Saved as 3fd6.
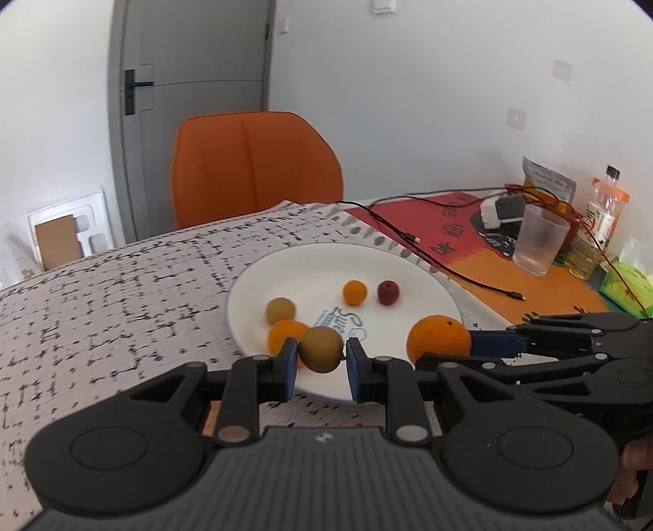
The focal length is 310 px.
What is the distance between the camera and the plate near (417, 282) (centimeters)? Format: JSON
{"answer_cm": 30.6}
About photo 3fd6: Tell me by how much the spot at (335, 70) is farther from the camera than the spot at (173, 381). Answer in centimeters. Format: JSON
{"answer_cm": 98.4}
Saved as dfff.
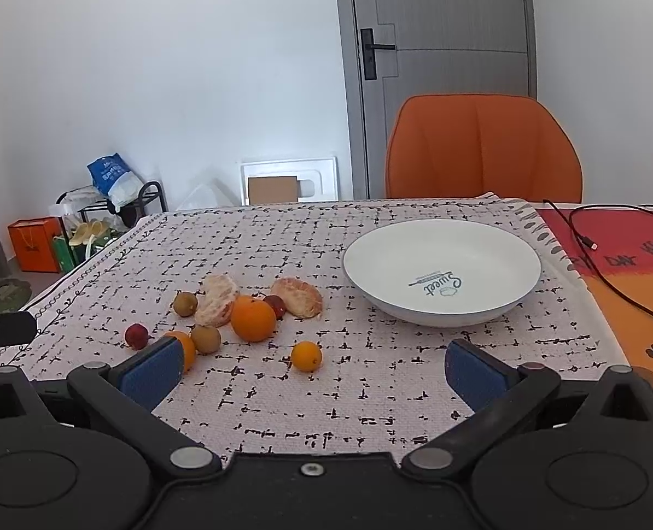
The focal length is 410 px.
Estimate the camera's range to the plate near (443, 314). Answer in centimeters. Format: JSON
{"answer_cm": 31.8}
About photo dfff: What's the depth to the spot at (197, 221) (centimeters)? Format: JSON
{"answer_cm": 67.1}
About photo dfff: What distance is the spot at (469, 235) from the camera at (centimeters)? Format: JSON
{"answer_cm": 46.6}
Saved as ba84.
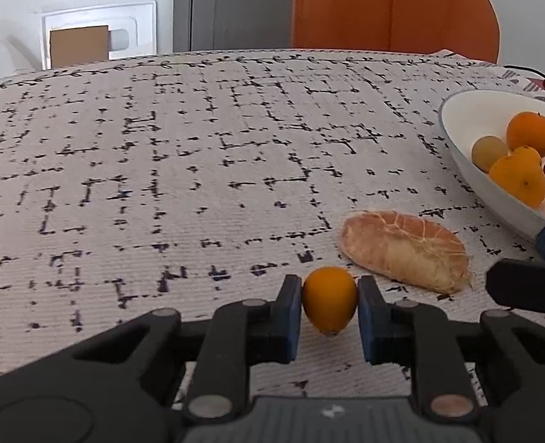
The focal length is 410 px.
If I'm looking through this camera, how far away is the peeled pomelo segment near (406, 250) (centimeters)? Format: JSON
{"answer_cm": 19.3}
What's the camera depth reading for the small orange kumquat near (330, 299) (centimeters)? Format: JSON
{"answer_cm": 13.9}
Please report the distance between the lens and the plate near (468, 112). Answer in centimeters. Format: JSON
{"answer_cm": 28.6}
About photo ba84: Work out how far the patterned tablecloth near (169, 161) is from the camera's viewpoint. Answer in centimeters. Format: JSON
{"answer_cm": 25.6}
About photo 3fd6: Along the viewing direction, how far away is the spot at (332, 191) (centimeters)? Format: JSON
{"answer_cm": 81.6}
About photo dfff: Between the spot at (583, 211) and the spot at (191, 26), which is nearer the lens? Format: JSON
{"answer": "spot at (583, 211)"}
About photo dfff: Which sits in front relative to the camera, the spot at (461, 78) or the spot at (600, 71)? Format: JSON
{"answer": "spot at (600, 71)"}
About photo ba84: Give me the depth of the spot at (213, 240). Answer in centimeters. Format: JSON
{"answer_cm": 20.7}
